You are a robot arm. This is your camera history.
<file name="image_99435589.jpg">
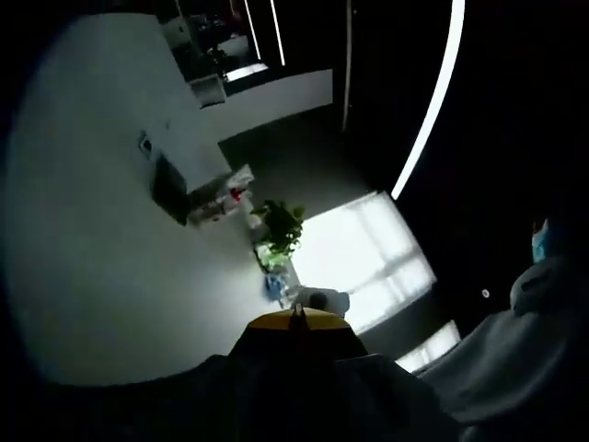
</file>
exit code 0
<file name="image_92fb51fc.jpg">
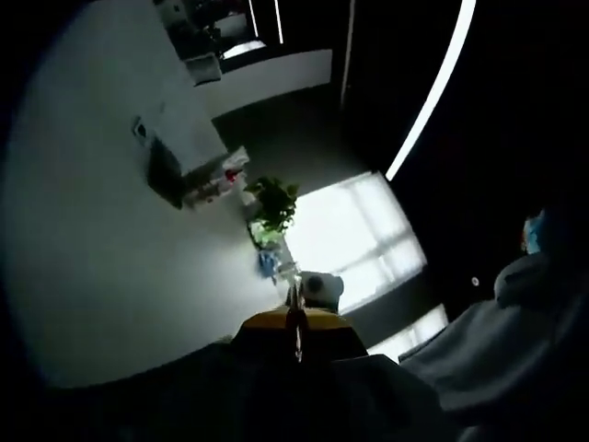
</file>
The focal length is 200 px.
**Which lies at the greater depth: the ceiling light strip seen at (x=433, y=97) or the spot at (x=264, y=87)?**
The spot at (x=264, y=87).

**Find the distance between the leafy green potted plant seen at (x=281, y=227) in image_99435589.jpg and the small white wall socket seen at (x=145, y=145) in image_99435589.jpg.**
Roughly 0.98 metres.

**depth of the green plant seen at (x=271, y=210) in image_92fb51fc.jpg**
Roughly 1.22 metres.

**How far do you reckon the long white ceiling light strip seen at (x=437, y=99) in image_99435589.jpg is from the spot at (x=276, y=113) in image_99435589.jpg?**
Roughly 2.39 metres.

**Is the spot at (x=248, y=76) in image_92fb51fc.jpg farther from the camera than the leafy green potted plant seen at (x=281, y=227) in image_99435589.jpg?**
Yes.

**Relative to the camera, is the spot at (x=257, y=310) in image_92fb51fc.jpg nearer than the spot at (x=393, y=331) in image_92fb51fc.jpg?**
Yes.

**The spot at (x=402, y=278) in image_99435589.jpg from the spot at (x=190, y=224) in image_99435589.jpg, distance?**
Roughly 2.78 metres.

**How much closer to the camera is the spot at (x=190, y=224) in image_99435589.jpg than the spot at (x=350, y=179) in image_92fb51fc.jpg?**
2.47 metres.

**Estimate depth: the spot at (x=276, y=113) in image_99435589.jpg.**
Roughly 2.80 metres.

